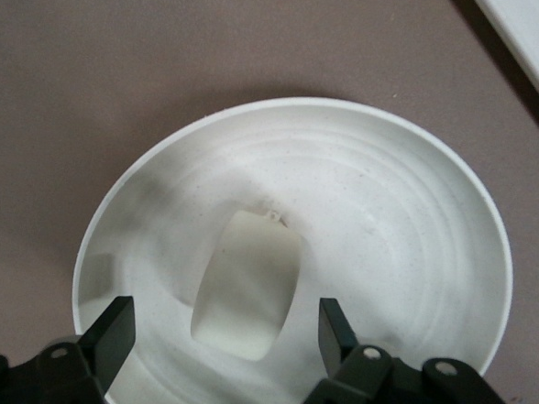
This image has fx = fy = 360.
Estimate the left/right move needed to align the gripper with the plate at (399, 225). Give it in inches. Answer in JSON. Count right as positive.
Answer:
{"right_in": 3.3}
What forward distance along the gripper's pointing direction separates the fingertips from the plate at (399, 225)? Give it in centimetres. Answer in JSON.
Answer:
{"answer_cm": 1.2}
